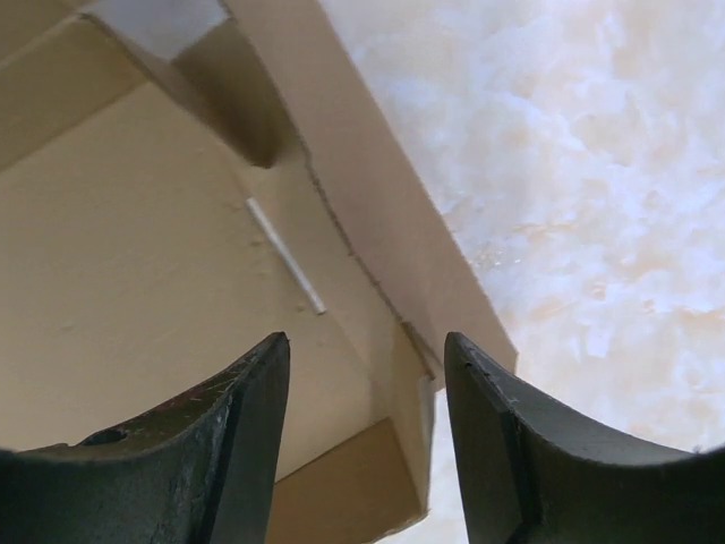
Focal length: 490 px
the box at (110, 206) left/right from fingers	left 10.7 centimeters
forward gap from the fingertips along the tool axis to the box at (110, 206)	7.1 centimeters
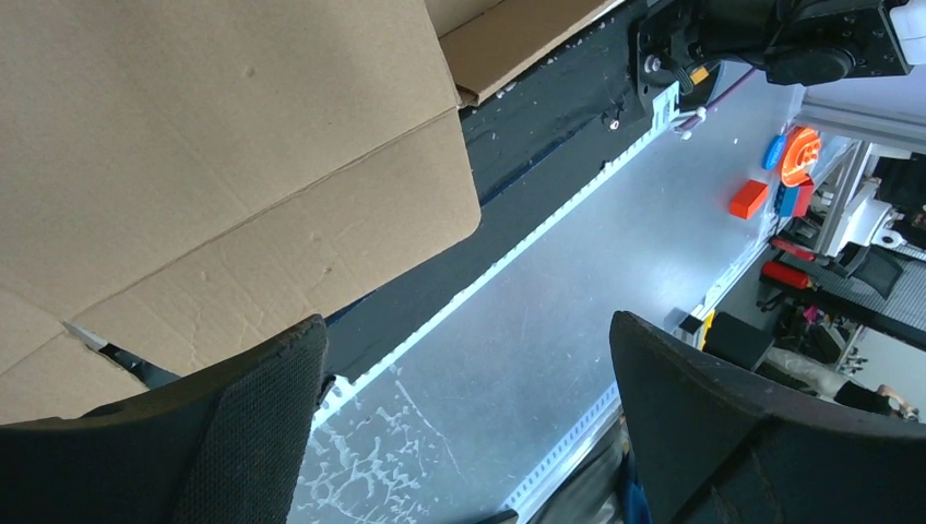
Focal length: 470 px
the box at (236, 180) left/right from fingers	left 9.2 centimeters
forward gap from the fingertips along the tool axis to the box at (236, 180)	6.2 centimeters
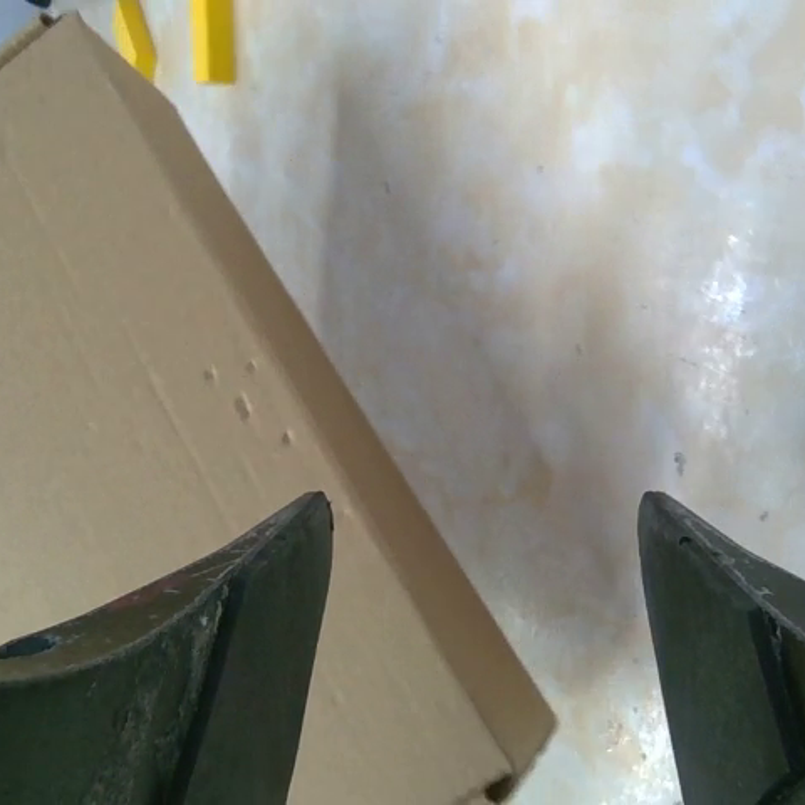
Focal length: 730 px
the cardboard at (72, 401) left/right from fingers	left 12.1 centimeters
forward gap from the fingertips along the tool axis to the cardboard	5.5 centimeters
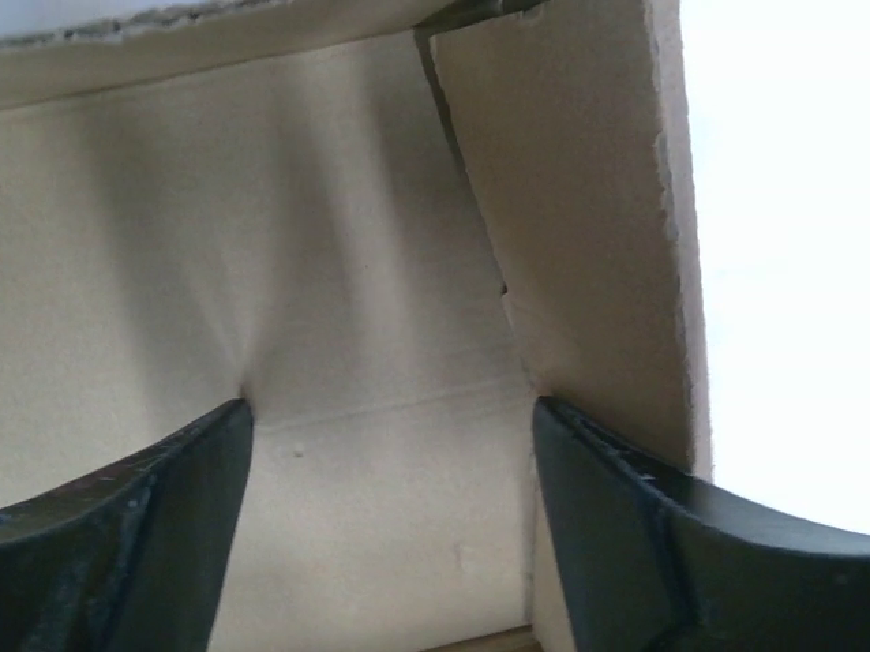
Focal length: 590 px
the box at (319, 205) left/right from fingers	left 1.6 centimeters
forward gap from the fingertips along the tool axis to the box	2.7 centimeters
